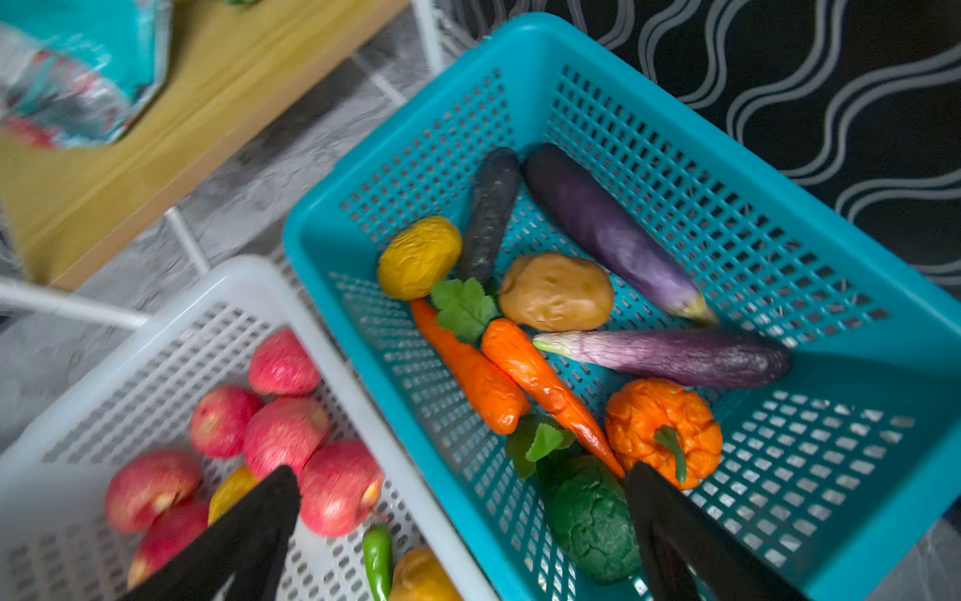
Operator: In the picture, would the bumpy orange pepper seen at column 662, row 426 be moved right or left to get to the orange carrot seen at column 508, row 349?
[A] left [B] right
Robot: A
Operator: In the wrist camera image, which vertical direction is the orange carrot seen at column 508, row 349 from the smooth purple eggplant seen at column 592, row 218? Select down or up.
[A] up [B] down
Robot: B
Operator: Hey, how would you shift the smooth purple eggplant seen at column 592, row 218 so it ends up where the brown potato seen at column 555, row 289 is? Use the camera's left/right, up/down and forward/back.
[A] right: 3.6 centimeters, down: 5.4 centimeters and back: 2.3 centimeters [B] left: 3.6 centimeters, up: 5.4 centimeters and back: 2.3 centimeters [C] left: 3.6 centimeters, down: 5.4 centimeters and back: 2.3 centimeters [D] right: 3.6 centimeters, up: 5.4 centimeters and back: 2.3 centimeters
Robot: C
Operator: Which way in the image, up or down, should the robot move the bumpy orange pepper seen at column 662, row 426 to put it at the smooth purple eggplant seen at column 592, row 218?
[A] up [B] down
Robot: A
